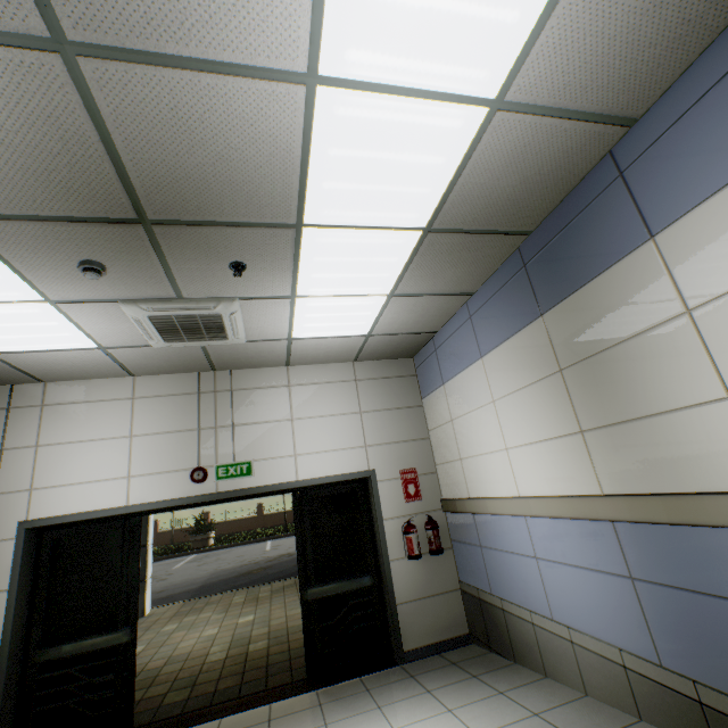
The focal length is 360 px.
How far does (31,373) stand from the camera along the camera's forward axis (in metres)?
4.28

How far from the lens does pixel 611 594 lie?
2.64m

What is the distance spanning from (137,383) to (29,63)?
13.1ft

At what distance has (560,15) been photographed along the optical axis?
1.63m

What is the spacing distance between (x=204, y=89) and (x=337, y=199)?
3.15 feet

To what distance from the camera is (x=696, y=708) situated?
212cm

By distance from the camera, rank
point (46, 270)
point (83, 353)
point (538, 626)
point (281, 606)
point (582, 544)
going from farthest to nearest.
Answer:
point (281, 606) > point (83, 353) > point (538, 626) > point (582, 544) > point (46, 270)

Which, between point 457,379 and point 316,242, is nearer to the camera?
point 316,242

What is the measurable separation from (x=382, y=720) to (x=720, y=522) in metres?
3.06

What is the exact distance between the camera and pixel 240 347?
4473 mm

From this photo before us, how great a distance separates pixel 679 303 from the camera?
2082 mm

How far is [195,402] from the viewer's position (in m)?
4.92

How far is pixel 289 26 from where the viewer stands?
152 centimetres

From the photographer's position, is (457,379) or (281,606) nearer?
(457,379)

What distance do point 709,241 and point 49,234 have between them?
3.90 meters

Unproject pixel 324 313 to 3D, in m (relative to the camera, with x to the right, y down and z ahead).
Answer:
(-0.43, -0.55, 3.96)

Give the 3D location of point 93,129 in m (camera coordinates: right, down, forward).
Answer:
(-1.32, -1.15, 1.78)

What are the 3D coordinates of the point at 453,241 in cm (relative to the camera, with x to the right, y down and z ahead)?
(76, -104, 309)

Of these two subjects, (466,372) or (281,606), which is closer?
(466,372)

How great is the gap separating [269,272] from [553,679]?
14.4 feet

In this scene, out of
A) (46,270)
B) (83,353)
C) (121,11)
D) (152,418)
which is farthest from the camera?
(152,418)

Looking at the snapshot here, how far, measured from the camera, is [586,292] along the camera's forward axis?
267cm

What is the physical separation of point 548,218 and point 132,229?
311 cm
